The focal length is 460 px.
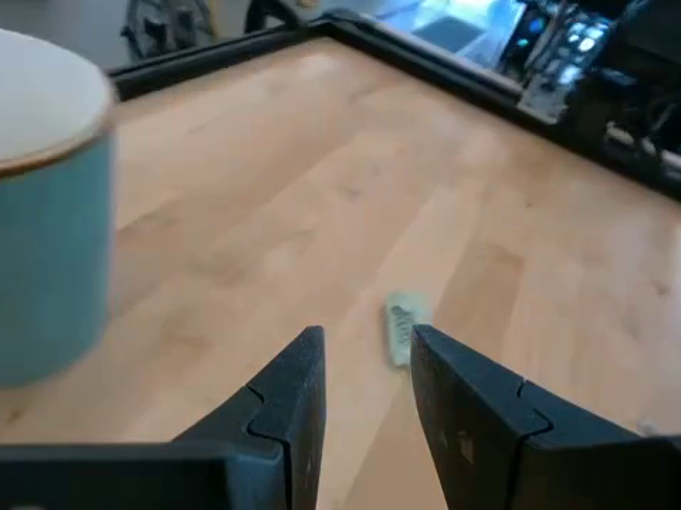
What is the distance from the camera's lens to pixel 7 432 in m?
0.175

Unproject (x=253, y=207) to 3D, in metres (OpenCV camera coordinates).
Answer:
(-0.062, -0.034, 0.324)

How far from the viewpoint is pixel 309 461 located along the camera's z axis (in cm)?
7.7

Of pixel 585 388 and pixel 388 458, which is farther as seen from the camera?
pixel 585 388

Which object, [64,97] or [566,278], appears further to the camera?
[566,278]

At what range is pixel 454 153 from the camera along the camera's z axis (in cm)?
48.2

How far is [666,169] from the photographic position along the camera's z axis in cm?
57.3

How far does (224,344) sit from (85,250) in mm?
90

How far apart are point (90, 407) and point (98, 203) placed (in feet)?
0.303

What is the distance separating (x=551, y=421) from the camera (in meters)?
0.063

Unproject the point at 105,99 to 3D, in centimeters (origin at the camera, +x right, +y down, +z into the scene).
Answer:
(-7.9, -5.2, 15.1)

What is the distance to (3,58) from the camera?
0.150 metres

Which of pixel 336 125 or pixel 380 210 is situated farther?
pixel 336 125

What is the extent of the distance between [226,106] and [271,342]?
26.3 cm

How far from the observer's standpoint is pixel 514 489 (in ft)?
0.201

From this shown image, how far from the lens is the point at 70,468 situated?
3.4 centimetres

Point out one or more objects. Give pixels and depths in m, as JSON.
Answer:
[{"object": "packet", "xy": [400, 329], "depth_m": 0.277}]

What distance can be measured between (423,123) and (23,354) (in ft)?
1.450
